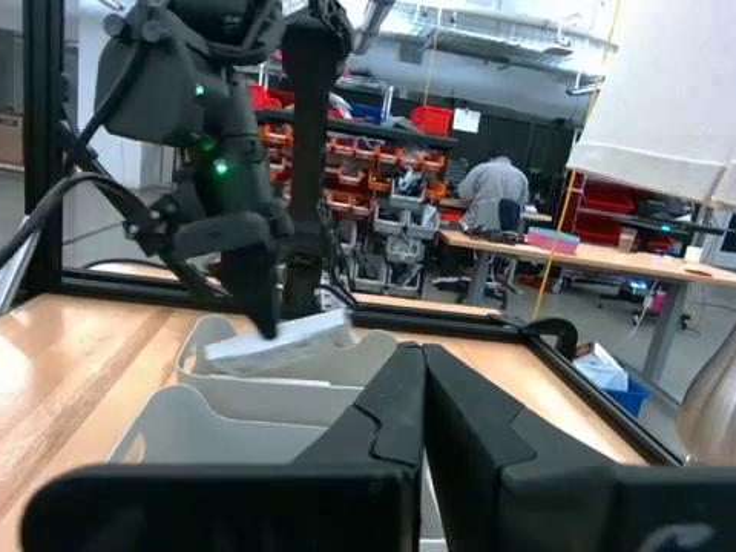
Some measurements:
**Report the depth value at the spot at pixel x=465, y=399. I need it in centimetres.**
7.5 cm

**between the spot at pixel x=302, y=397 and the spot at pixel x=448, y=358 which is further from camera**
the spot at pixel x=302, y=397

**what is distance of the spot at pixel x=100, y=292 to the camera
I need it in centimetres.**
69.8 cm

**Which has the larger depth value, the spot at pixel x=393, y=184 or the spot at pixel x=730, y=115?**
the spot at pixel x=393, y=184

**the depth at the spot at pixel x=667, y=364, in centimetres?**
325.3 cm

